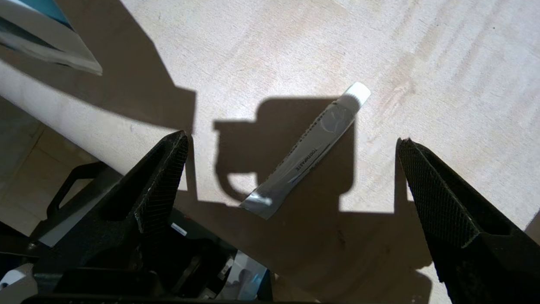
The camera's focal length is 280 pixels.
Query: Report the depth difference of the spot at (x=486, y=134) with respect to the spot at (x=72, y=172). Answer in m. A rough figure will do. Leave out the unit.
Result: -0.57
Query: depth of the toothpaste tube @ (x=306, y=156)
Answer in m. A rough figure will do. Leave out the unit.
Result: 0.12
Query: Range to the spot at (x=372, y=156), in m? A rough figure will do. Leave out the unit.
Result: 0.13
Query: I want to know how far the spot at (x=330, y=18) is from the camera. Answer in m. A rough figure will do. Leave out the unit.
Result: 0.13
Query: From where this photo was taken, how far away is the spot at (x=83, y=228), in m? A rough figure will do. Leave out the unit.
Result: 0.07
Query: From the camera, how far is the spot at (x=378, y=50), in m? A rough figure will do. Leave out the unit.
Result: 0.13
